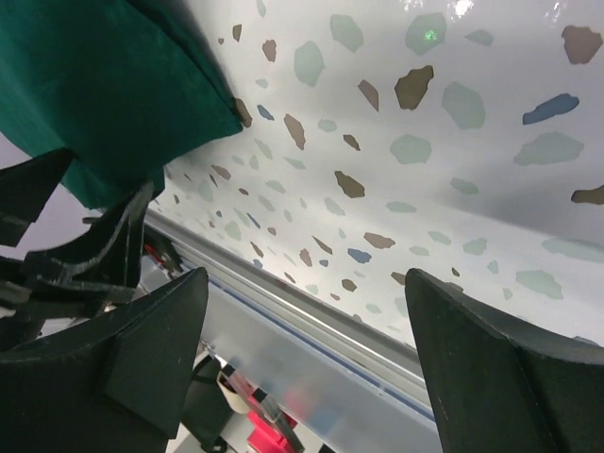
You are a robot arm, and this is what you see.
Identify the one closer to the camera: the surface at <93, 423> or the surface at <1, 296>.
surface at <93, 423>
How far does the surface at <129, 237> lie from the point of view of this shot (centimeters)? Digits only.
25.6
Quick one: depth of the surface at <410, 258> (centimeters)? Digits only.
20.8
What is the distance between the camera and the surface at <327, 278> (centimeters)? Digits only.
28.9
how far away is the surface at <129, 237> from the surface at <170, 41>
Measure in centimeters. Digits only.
13.1
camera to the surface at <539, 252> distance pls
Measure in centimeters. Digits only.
15.2
